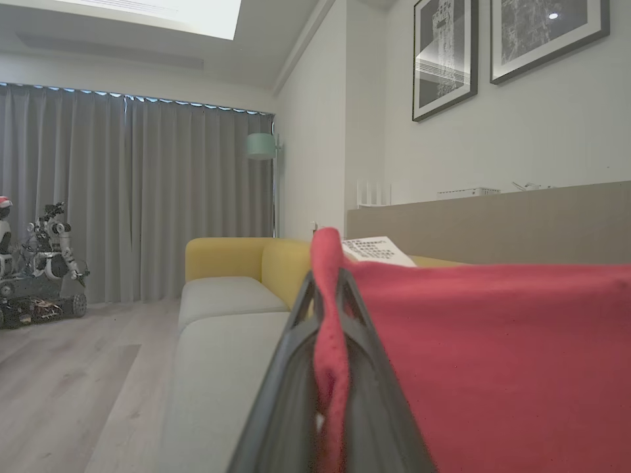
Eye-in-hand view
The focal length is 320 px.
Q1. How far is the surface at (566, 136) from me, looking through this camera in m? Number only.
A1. 1.00

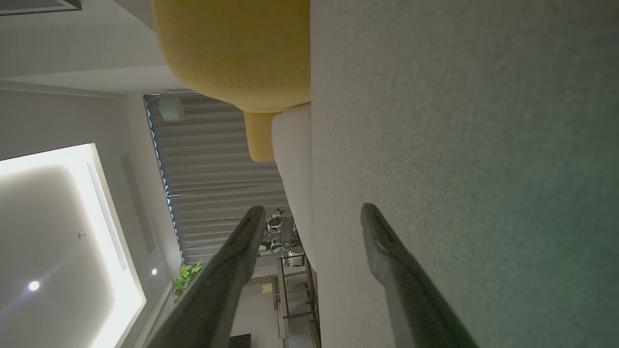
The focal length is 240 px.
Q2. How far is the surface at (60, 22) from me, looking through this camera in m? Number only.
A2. 1.35

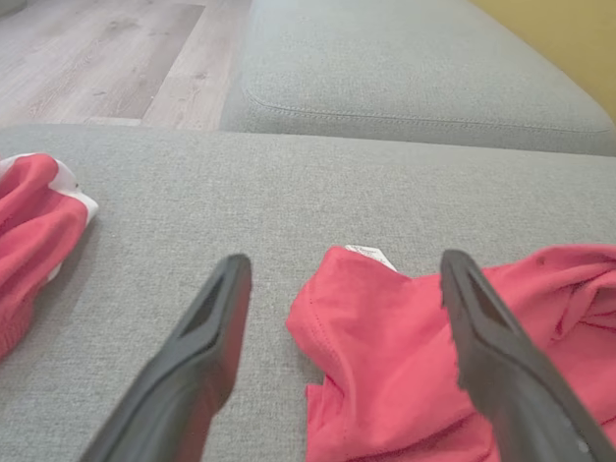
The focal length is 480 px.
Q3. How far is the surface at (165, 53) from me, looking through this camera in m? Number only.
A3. 1.67

